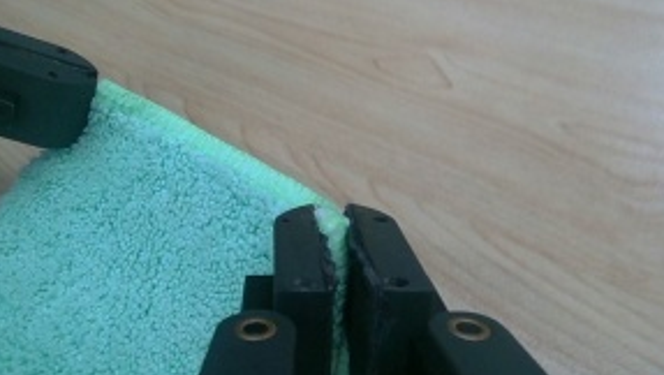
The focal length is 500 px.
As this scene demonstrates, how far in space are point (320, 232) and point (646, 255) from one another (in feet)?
0.303

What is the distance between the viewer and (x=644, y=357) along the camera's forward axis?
4.69 inches

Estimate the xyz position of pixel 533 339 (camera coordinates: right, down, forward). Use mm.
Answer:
(49, 37, 124)

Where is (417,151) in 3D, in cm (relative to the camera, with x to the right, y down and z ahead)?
(2.7, -1.1, 16.5)

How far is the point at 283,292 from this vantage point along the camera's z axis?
0.074 metres

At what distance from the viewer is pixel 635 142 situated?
6.21 inches

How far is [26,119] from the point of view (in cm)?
13.6

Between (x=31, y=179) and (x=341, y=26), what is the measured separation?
0.429ft

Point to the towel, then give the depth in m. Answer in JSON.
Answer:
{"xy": [86, 276], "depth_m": 0.115}

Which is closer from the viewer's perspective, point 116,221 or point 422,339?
point 422,339

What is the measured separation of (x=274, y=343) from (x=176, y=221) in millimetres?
62

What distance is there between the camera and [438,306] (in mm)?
78

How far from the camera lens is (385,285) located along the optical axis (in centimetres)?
7.5

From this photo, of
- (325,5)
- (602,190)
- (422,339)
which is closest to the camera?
(422,339)

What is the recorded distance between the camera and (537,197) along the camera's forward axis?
0.489 feet

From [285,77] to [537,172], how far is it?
0.096m

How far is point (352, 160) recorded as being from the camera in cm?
16.6

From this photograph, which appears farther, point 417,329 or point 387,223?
point 387,223
